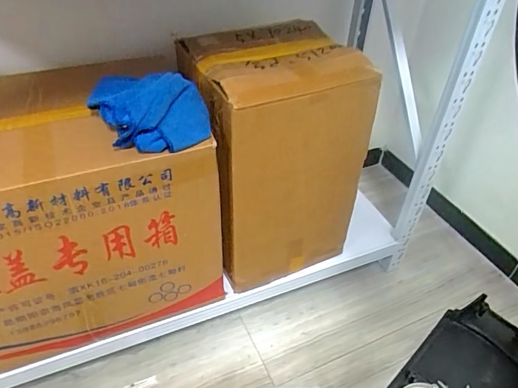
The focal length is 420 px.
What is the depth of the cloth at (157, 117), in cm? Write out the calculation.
Edge pixels: (87, 107), (203, 99)
Actual size ≈ 20.0 cm
Size in the image = sqrt((203 - 87)^2 + (107 - 99)^2) = 116 px
Depth = focal length * actual size / size in the image = 420 * 20.0 / 116 = 72.4 cm
